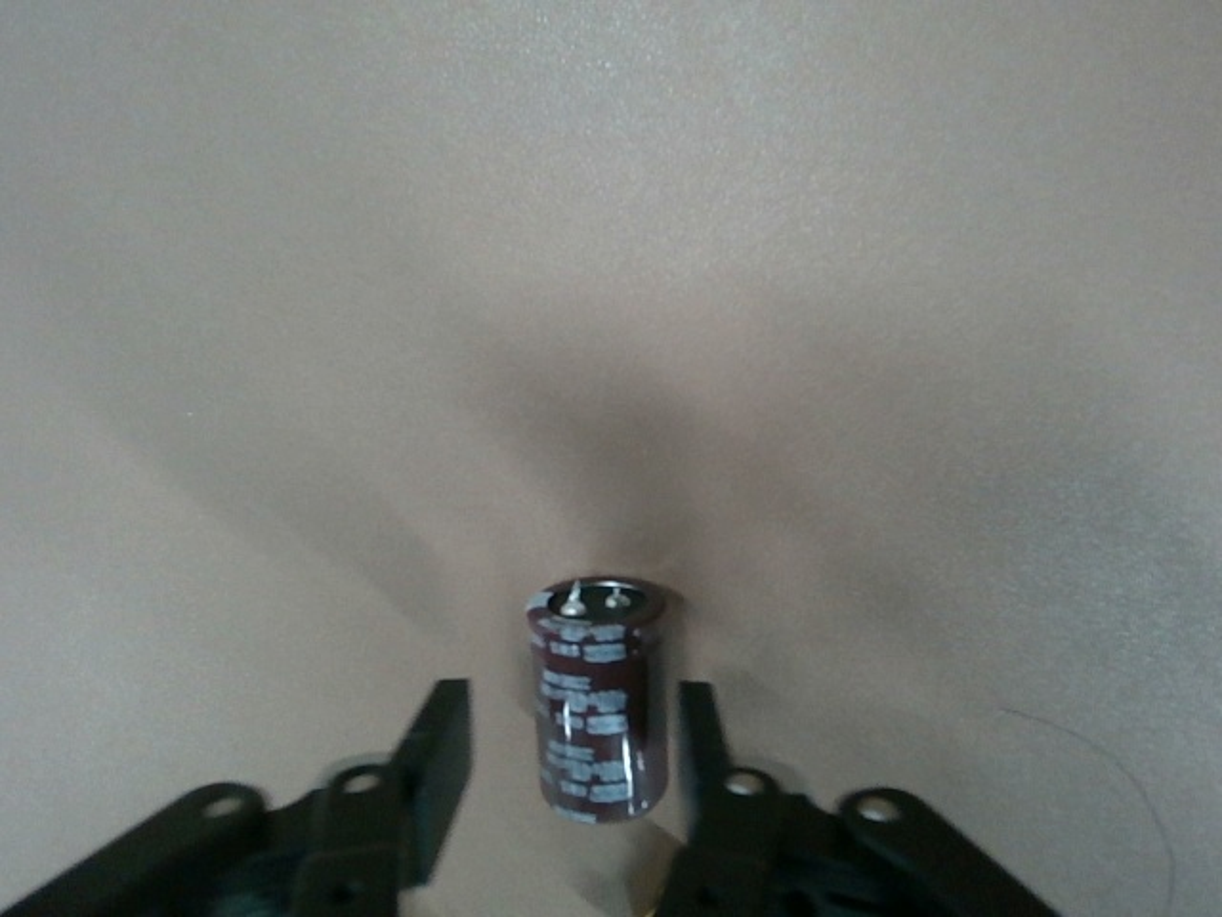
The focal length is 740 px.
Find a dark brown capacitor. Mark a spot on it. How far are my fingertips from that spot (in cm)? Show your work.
Where the fingertips would meet: at (570, 746), depth ≈ 16.4 cm
Dark brown capacitor: at (602, 700), depth ≈ 14.9 cm
Ahead = object depth - fingertip depth = 14.9 - 16.4 = -1.5 cm
Right of the fingertips ≈ 0.7 cm
Down from the fingertips ≈ -1.5 cm
Total distance = √(ahead² + right² + down²) = √((-1.5)² + 0.7² + (-1.5)²) = 2.2 cm
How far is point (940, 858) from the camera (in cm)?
9.7
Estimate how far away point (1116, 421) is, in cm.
14.6
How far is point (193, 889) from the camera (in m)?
0.098
